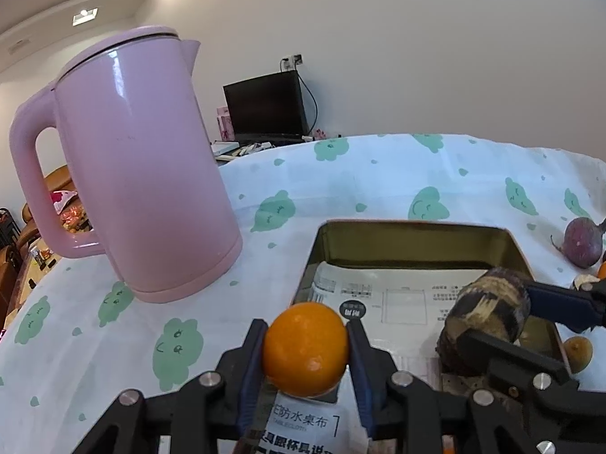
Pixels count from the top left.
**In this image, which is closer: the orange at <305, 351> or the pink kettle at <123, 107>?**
the orange

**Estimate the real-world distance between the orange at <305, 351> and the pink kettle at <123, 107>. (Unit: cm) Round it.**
19 cm

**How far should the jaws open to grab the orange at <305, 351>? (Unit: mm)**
32 mm

